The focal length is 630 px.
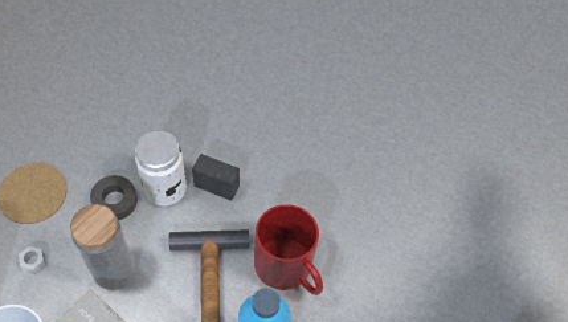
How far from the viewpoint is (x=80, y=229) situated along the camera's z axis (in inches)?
28.38

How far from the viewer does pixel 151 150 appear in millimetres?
830

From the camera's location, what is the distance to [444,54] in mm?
1090

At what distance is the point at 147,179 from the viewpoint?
2.770 feet

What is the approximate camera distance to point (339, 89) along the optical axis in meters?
1.04

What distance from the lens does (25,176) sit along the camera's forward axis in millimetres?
914
